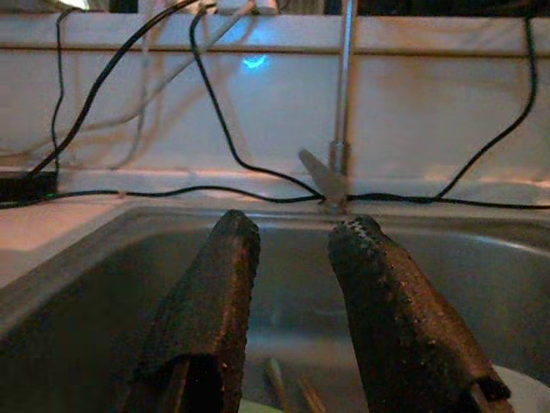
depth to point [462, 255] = 393 millimetres
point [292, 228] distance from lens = 414 millimetres
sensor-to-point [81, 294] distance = 284 millimetres
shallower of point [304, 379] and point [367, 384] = Point [367, 384]
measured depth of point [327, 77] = 450 millimetres
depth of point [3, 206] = 440 millimetres
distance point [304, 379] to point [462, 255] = 231 millimetres
